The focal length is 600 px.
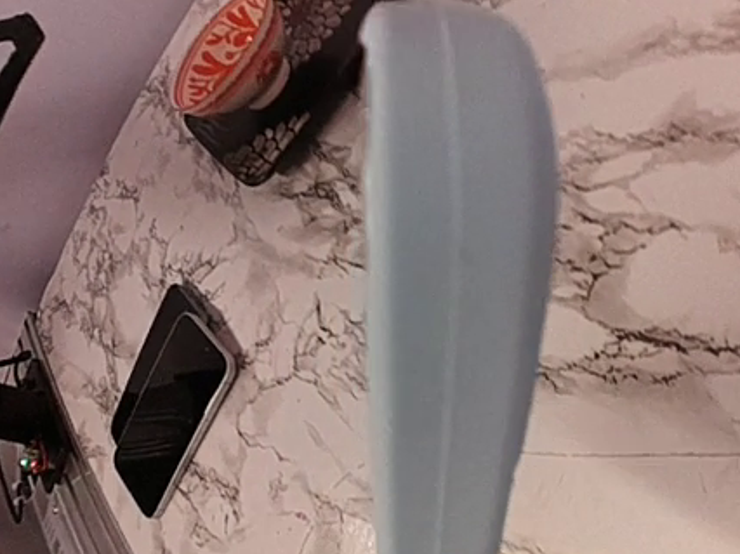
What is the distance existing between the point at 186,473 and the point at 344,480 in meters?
0.152

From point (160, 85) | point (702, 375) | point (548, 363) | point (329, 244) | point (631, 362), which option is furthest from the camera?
point (160, 85)

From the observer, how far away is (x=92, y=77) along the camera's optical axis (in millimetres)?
726

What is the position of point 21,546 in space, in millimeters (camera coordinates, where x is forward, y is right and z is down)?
(584, -422, 312)

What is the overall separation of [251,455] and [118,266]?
0.314m

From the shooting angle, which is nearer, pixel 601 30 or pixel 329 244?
pixel 601 30

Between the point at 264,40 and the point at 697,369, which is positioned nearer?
the point at 697,369

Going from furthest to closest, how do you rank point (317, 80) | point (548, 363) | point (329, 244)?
point (317, 80), point (329, 244), point (548, 363)

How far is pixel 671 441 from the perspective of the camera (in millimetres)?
201

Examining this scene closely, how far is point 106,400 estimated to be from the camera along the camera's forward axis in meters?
0.510

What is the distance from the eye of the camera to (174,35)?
72.2 cm

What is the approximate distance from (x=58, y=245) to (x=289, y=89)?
1.665 feet

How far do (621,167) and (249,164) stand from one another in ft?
0.872

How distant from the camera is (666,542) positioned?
18.8 centimetres

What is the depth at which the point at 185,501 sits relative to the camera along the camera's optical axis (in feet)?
1.260

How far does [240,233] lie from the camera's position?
43.8cm

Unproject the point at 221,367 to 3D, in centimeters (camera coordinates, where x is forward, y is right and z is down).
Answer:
(38.2, -9.8, 5.8)

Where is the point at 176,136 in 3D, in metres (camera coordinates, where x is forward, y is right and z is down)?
(0.586, -0.201, -0.144)

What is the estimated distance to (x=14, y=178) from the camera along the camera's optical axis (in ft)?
2.308

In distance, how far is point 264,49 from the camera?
40.0cm

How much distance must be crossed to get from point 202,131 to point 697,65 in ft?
1.283

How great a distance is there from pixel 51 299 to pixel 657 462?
730 mm

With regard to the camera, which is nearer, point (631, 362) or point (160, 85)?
point (631, 362)
